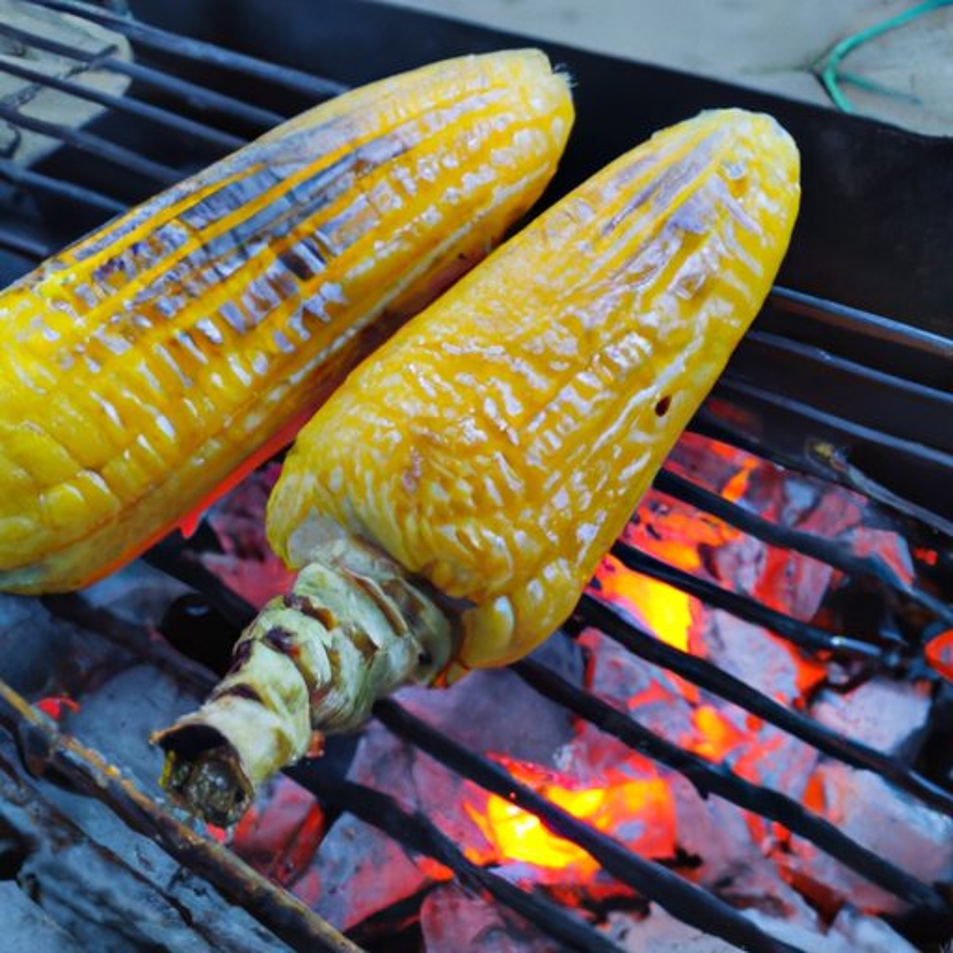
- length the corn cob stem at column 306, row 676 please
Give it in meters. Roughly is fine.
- About 0.08 m.
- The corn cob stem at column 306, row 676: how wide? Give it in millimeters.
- About 34 mm.
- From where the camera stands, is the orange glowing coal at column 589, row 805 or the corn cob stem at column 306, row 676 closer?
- The corn cob stem.
